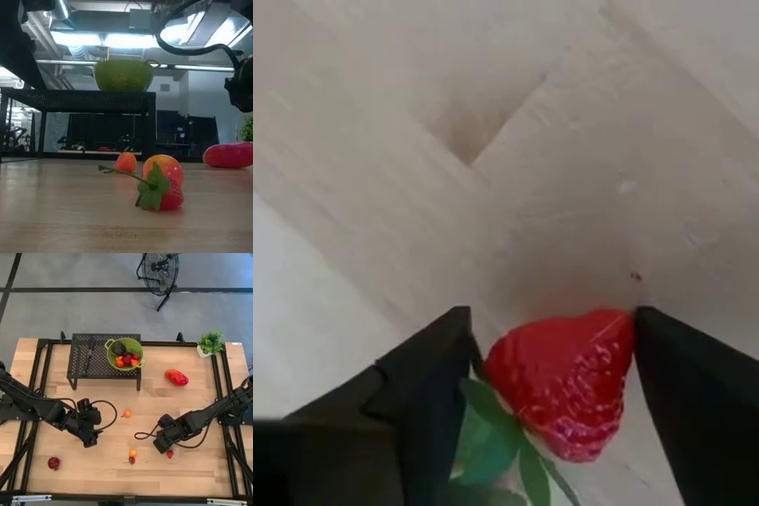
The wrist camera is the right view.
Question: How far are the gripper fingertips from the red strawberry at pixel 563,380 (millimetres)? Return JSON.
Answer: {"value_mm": 20}

